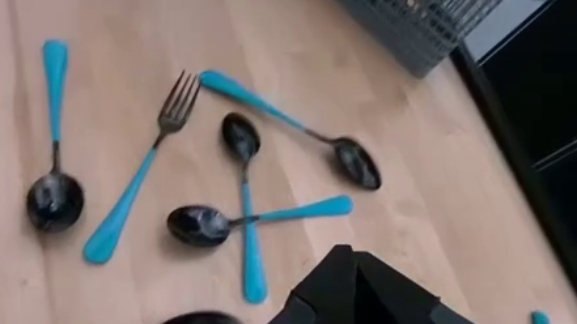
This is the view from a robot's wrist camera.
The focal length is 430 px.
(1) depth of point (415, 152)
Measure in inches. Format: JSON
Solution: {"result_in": 18.0}
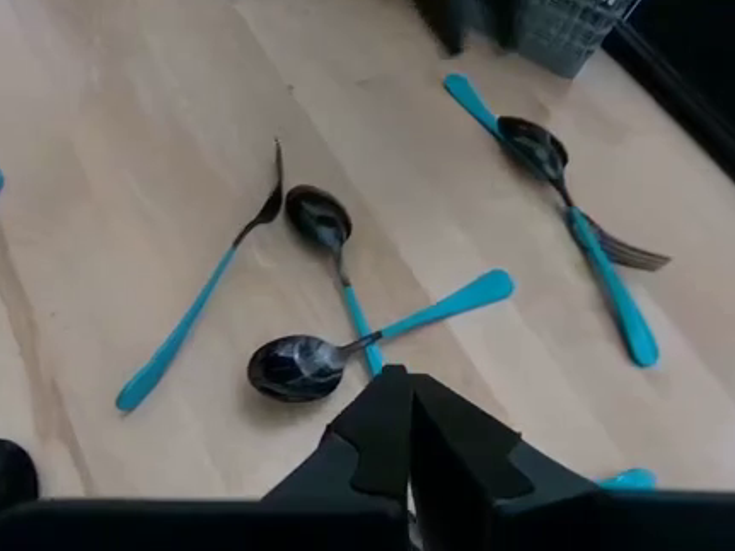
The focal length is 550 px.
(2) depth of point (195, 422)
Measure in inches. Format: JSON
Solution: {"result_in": 9.6}
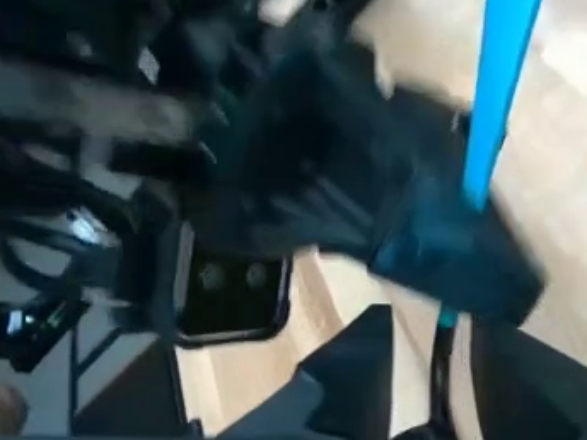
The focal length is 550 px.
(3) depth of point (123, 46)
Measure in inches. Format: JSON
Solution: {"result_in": 5.2}
